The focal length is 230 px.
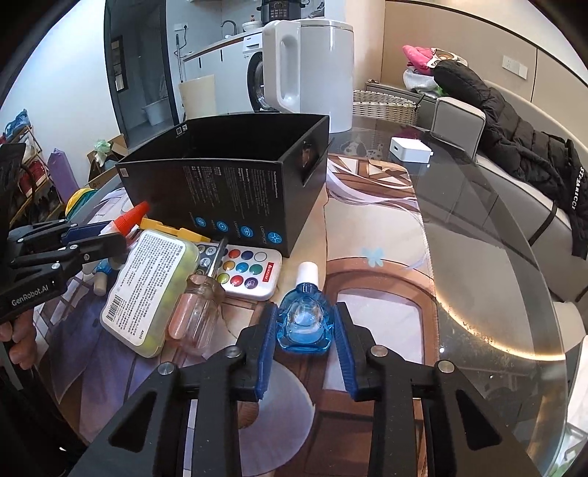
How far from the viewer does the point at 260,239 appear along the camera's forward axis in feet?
0.512

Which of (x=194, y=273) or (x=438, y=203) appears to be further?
(x=438, y=203)

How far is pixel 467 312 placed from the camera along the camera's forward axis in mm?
130

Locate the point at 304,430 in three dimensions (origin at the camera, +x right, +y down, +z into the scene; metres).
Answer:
(0.000, 0.087, 0.087)

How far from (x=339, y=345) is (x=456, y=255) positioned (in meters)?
0.145

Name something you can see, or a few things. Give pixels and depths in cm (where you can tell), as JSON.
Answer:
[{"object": "white charger", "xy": [410, 149], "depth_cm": 27.5}, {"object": "white kettle", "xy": [312, 70], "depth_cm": 27.6}, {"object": "clear-handled screwdriver", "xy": [195, 316]}, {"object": "small blue bottle", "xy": [303, 325], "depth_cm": 10.9}]

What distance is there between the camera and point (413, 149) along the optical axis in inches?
10.82

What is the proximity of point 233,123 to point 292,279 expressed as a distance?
0.184m

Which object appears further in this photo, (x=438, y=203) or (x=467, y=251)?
(x=438, y=203)

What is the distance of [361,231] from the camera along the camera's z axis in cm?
18.1

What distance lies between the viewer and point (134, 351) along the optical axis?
0.097 m

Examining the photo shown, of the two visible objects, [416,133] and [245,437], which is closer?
[245,437]

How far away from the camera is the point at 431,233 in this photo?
18.3cm

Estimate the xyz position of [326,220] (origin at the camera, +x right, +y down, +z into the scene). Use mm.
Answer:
(19, -29, 190)

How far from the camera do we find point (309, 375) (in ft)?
0.352

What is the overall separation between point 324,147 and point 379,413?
0.201 m

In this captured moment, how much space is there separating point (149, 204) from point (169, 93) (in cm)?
255.1

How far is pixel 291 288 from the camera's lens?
0.475 feet
